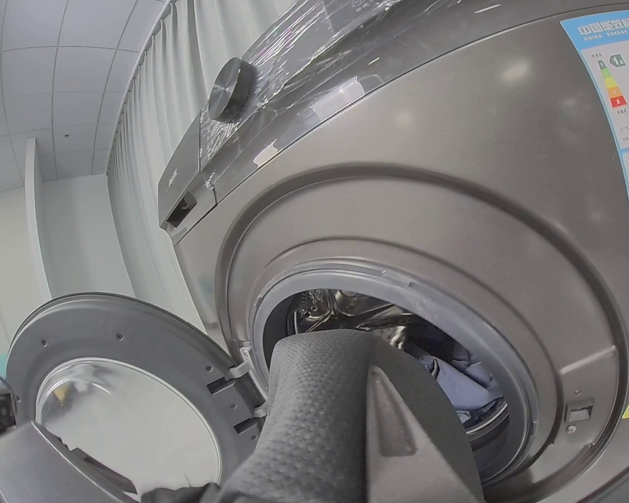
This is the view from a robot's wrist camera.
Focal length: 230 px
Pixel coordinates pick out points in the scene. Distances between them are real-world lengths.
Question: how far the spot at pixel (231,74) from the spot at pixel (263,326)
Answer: 25.8 cm

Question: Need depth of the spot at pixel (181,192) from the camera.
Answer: 28.3 cm

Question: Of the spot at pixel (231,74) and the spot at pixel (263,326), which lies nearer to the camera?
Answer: The spot at pixel (231,74)

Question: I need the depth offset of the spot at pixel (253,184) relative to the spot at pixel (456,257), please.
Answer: 8.0 cm

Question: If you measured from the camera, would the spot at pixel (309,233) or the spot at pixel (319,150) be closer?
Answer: The spot at pixel (319,150)

